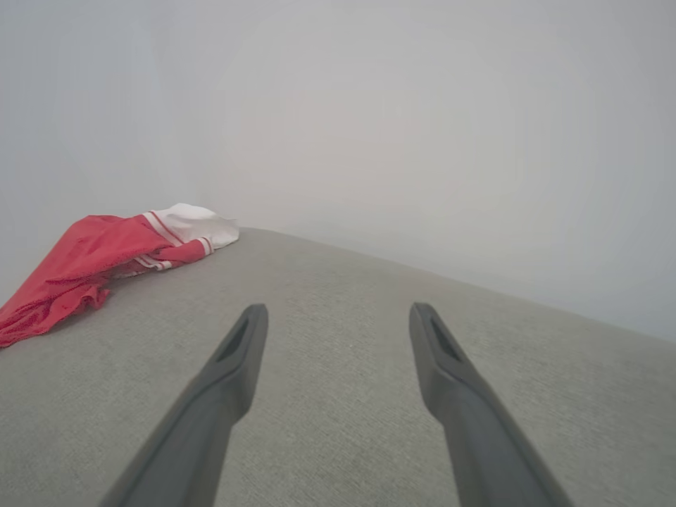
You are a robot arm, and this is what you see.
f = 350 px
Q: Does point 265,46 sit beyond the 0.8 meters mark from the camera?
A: nope
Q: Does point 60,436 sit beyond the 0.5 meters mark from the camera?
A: nope
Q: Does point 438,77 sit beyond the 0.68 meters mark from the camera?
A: nope
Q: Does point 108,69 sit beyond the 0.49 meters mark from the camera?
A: yep
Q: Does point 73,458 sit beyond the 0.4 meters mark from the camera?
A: nope
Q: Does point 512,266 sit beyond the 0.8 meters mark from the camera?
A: nope
